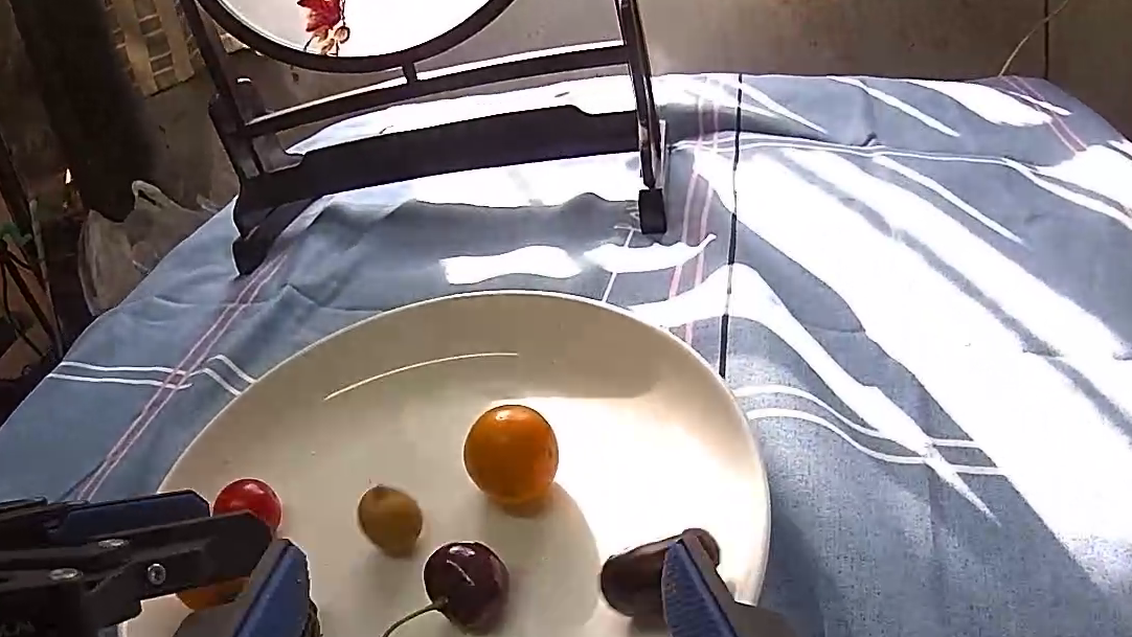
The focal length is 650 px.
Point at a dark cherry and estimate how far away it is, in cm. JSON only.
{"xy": [466, 583], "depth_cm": 20.7}
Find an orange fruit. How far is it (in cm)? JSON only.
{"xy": [511, 454], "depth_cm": 23.6}
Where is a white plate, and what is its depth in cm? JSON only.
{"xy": [589, 384], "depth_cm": 28.6}
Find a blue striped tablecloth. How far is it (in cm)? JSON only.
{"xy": [1008, 353], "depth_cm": 24.2}
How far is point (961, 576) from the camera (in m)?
0.178
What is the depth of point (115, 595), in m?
0.127
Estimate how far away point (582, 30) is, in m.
1.023
